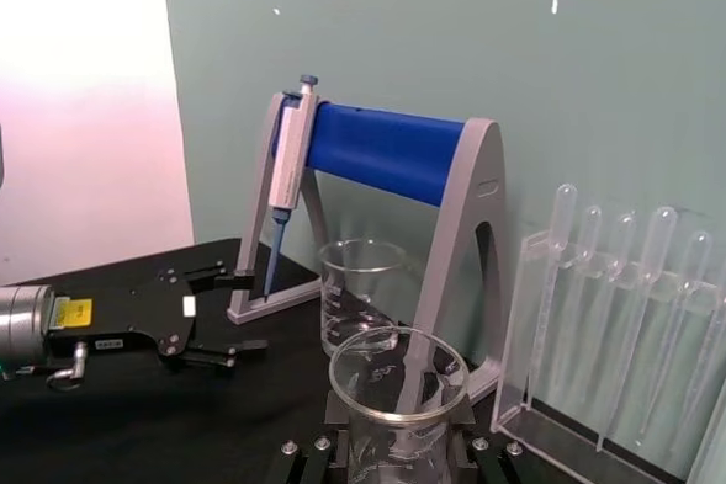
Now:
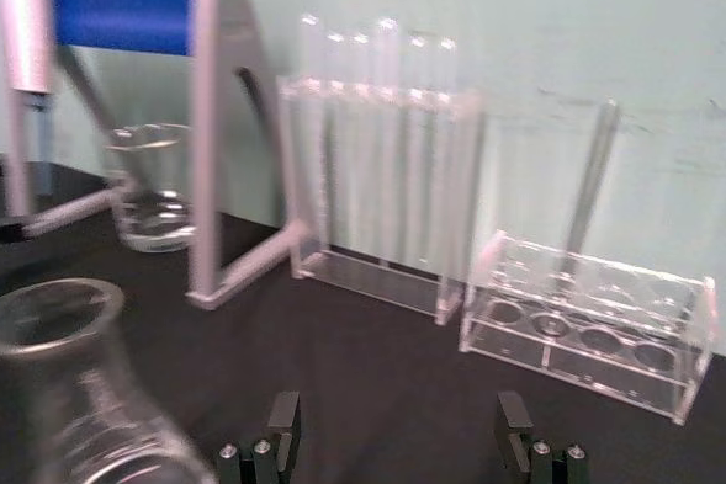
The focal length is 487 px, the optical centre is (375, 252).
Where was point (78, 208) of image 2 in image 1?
[282, 300]
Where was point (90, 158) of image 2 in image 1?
[297, 247]
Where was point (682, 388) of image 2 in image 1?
out of view
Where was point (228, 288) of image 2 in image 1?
hidden
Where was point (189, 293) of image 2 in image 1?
hidden
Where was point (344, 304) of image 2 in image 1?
[547, 483]
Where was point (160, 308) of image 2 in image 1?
hidden
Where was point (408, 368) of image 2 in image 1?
out of view
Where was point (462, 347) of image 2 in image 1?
out of view
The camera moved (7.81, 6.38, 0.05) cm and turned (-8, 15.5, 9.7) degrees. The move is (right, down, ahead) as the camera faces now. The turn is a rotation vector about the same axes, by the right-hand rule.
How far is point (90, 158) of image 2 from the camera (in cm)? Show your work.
In image 1: (297, 247)
Lens distortion: small
Without the rotation = (297, 247) rotated by (8, -15.5, -9.7) degrees = (145, 201)
Parallax in x = 145 - 90 = 55 px
Pixels from centre = 145 - 375 = -230 px
Depth = (focal length × move right - pixels from centre × move ahead) / parallax = (487 × 7.81 - (-230) × 0.05) / 55 = (3803.47 - (-11.5)) / 55 = 3814.97 / 55 = 69.4 cm
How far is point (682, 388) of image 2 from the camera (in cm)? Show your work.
In image 1: out of view, so can't triangulate
Depth by eye ≈ 33.1 cm
